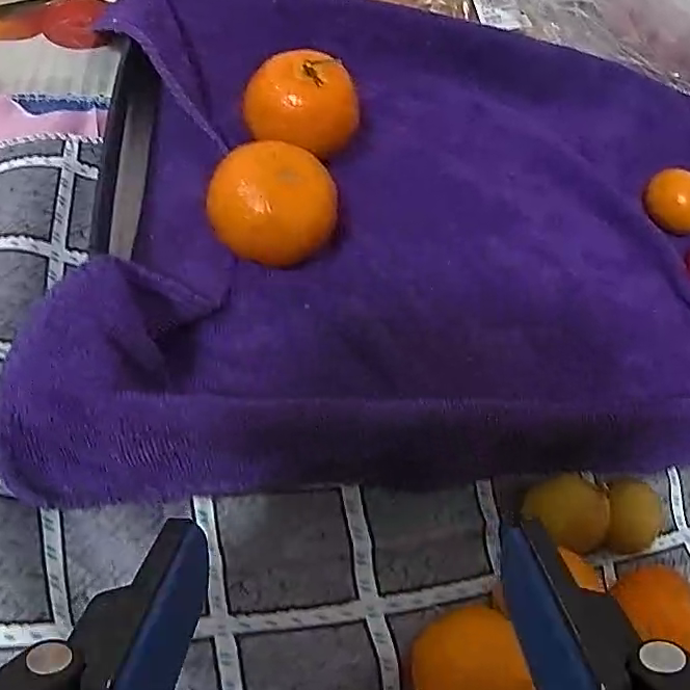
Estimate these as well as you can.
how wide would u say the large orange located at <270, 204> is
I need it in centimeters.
4.1
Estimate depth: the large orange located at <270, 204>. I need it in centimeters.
18.3
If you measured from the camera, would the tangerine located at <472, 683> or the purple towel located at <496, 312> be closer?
tangerine
